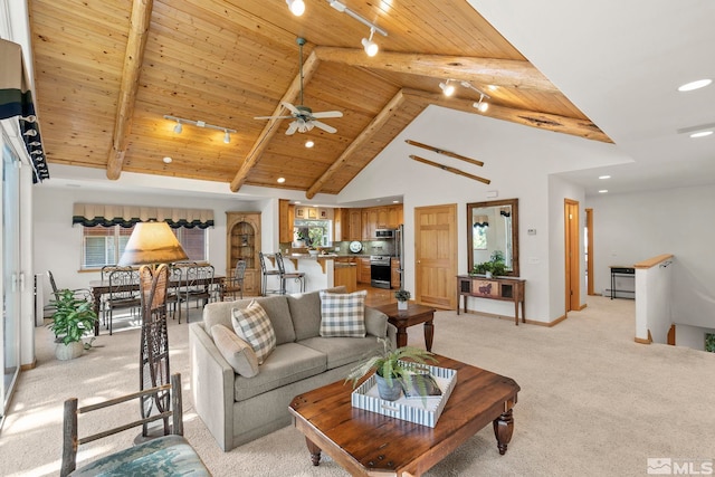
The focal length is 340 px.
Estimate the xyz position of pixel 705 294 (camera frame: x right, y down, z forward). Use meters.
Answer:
(6.67, 1.07, 6.52)

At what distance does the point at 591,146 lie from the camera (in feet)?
15.9

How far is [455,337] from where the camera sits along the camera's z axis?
4781 millimetres

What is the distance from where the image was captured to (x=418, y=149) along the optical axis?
7008 millimetres

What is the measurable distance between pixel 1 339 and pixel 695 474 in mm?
4718

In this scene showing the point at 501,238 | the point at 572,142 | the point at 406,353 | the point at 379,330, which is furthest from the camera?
the point at 501,238

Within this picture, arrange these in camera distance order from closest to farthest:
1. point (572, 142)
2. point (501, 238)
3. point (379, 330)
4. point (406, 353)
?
1. point (406, 353)
2. point (379, 330)
3. point (572, 142)
4. point (501, 238)

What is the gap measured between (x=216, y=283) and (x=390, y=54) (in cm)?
470

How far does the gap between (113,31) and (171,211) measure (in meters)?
4.50

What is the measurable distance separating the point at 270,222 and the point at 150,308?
19.0ft

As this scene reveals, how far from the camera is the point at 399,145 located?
7.37 meters

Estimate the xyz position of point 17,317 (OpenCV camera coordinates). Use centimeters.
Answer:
(-353, 82, 353)

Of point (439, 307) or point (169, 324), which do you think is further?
point (439, 307)

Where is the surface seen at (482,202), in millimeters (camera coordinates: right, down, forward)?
(2252, -646, 6148)

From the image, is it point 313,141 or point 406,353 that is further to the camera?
point 313,141

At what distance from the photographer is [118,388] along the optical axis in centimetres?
325

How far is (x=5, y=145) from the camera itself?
120 inches

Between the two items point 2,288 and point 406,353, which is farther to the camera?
point 2,288

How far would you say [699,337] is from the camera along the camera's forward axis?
680 centimetres

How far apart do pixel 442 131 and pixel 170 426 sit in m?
6.10

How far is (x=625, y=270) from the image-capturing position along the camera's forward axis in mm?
7418

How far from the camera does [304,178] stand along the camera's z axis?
7.99 m

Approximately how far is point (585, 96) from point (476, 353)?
9.66 ft
